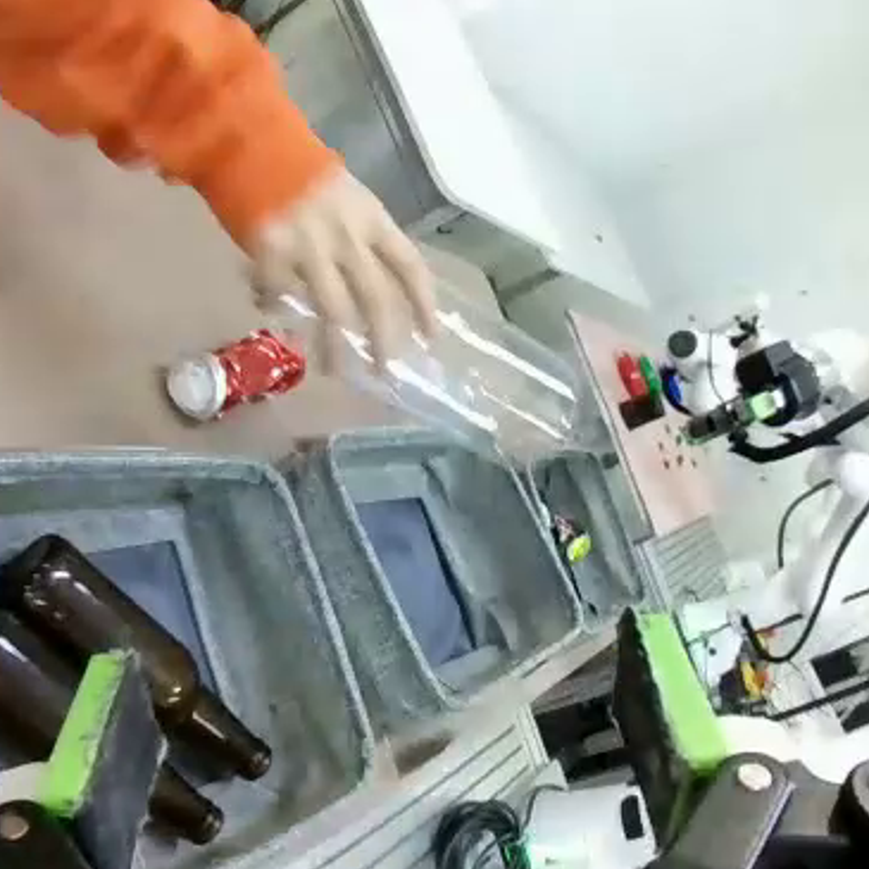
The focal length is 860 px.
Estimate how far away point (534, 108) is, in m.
2.560
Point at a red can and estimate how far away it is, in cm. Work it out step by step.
Location: (258, 367)
Edges: (224, 347), (246, 402)
Apparent size = sqrt((246 - 224)**2 + (402 - 347)**2) = 59 px
Actual size ~ 4.4 cm
Depth = focal length * actual size / apparent size = 860 * 4.4 / 59 = 64.1 cm
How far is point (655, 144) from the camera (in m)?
3.028
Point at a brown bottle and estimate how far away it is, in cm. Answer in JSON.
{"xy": [51, 582], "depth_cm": 41.1}
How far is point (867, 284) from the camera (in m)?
2.958
